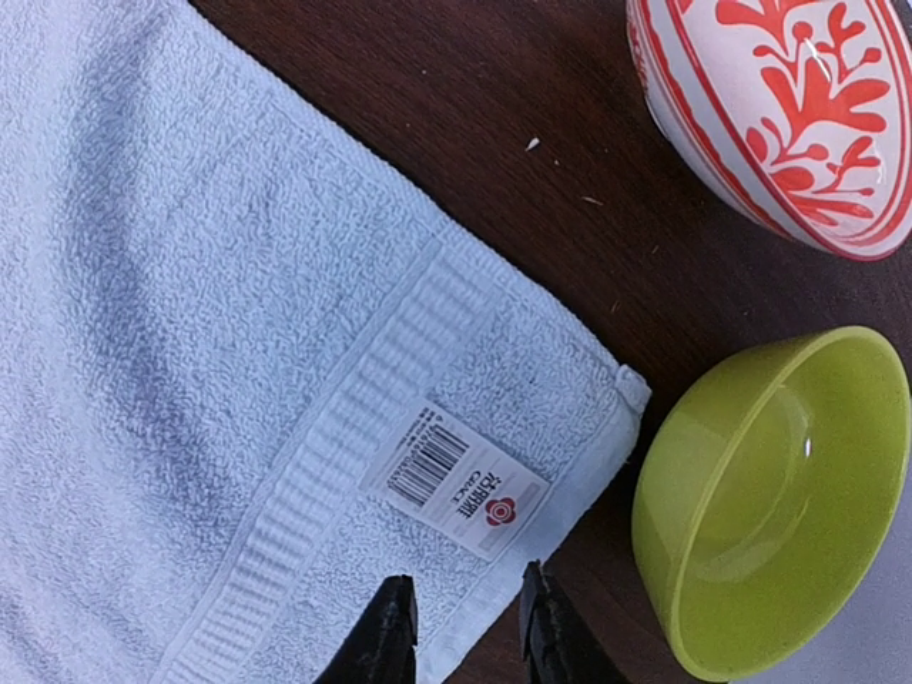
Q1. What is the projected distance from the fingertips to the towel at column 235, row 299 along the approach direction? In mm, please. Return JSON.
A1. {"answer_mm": 45}

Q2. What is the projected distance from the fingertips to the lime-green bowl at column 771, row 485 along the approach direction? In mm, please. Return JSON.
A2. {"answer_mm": 53}

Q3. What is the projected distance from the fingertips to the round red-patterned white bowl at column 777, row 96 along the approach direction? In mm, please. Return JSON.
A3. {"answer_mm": 88}

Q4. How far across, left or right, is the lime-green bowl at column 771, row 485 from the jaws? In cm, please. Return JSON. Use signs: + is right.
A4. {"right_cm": 11.4}

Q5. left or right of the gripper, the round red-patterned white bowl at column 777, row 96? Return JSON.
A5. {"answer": "right"}

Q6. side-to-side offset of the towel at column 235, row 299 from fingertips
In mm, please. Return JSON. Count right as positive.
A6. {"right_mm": -59}

